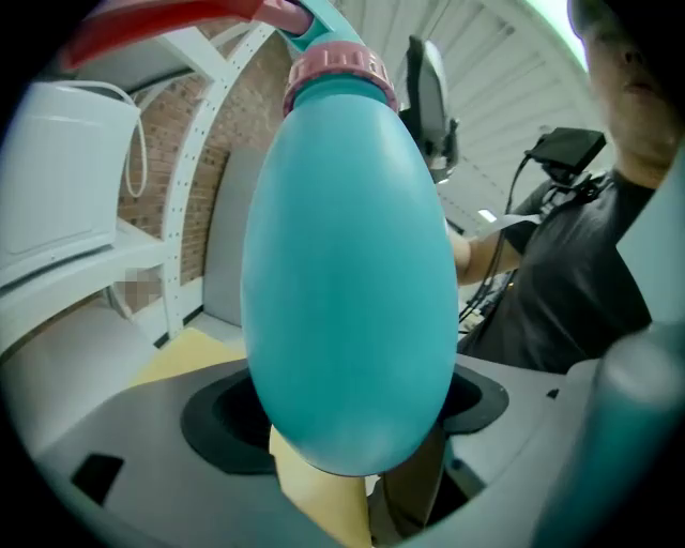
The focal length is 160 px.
**Question:** Find the depth of the spot at column 451, row 335.
A: 5.5 centimeters
B: 3.5 centimeters
**Answer:** A

**Question:** How far off is the spot at column 226, row 232 from the bottle at pixel column 348, row 290?
A: 639.4 centimeters
B: 1344.4 centimeters
C: 144.6 centimeters
D: 304.1 centimeters
**Answer:** C

**Question:** Compare the depth of the bottle at pixel column 348, row 290 and the spot at column 208, row 365; which is closer to the camera?
A: the bottle at pixel column 348, row 290
B: the spot at column 208, row 365
**Answer:** A

**Question:** Under 3 centimeters from the camera, the spot at column 275, row 277?
A: Yes
B: No
**Answer:** B

